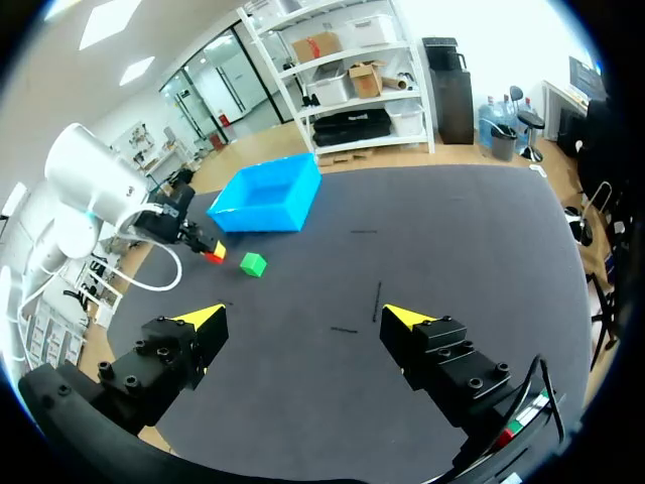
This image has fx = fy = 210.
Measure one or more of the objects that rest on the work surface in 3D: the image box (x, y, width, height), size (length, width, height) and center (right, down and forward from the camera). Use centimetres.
1. green cube: [240, 253, 27, 24], [3.5, 3.4, 2.8], [-11.8, 4.6, 36.3] cm

